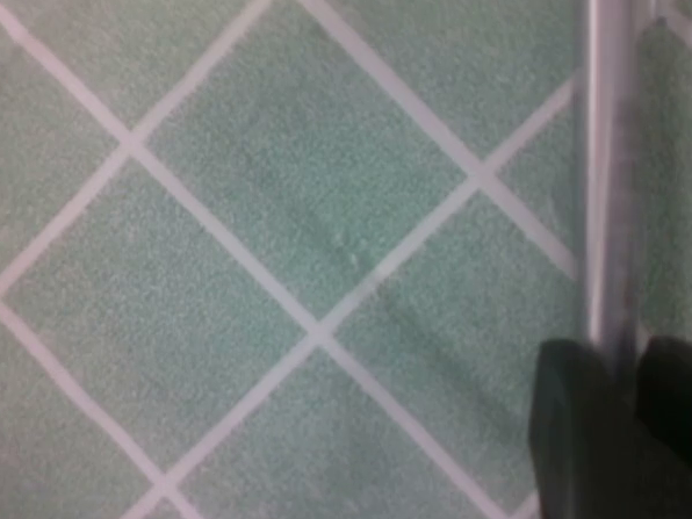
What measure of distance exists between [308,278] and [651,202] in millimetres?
65

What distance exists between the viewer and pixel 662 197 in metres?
0.129

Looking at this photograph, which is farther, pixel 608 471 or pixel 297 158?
pixel 297 158

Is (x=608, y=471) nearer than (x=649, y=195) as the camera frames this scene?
Yes

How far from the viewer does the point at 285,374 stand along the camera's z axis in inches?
5.49

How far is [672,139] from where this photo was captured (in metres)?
0.129

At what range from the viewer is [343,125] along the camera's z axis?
0.134 meters

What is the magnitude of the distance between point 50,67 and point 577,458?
0.120 meters

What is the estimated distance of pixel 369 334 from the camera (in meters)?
0.135

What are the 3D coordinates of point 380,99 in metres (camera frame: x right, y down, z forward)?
(0.006, -0.030, 0.133)

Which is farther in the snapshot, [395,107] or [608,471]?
[395,107]

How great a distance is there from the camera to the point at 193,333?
140mm

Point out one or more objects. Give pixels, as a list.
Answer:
- pen (610, 155)

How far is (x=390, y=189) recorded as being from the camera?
13.3 centimetres

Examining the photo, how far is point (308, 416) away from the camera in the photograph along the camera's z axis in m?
0.140

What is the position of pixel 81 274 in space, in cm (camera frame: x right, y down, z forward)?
(-5.3, 0.3, 14.1)

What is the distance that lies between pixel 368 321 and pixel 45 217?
0.068m
